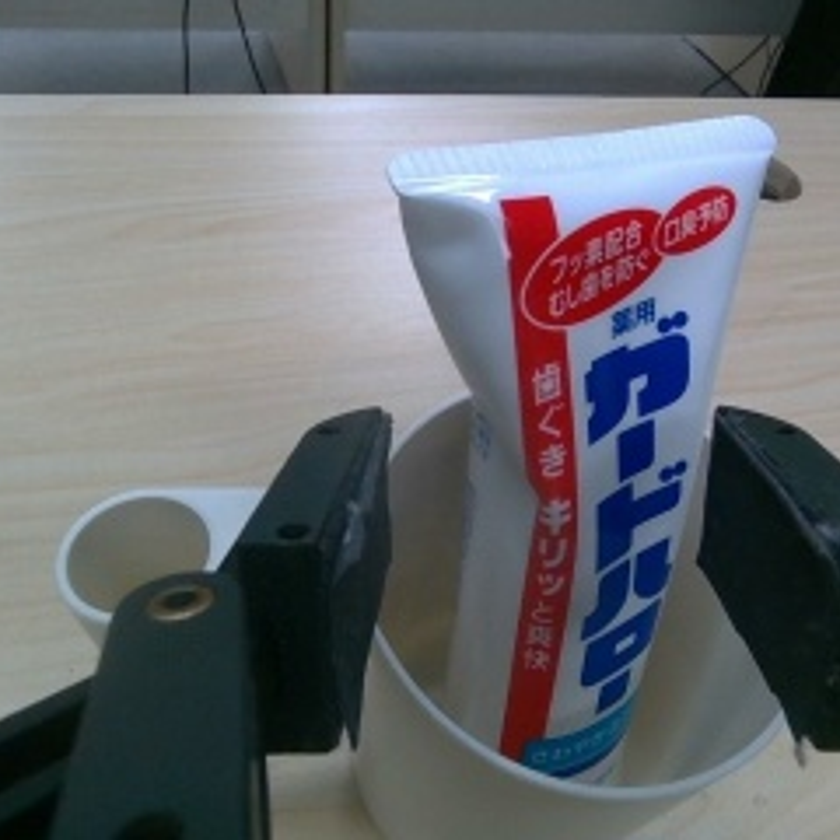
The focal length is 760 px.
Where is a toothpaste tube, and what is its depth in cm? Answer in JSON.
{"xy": [575, 236], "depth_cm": 9.5}
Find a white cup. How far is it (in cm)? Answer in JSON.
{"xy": [148, 533], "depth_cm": 11.8}
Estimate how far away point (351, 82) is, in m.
1.360
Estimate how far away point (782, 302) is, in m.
0.336
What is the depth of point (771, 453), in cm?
8.9
